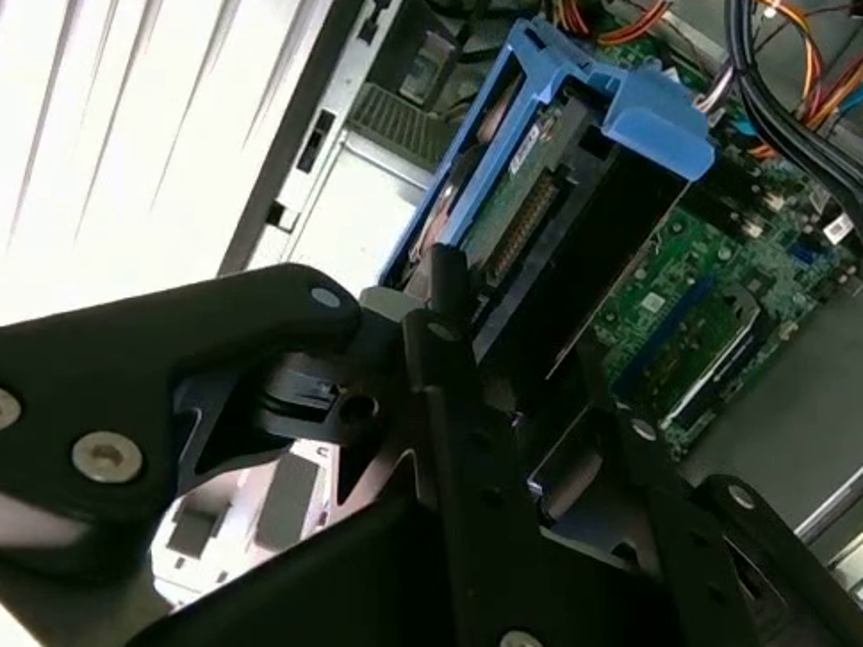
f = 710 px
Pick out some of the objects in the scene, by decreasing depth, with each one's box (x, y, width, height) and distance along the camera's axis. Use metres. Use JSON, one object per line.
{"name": "green circuit board", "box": [592, 171, 267, 285], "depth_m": 0.470}
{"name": "green circuit board", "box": [599, 37, 111, 56], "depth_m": 0.404}

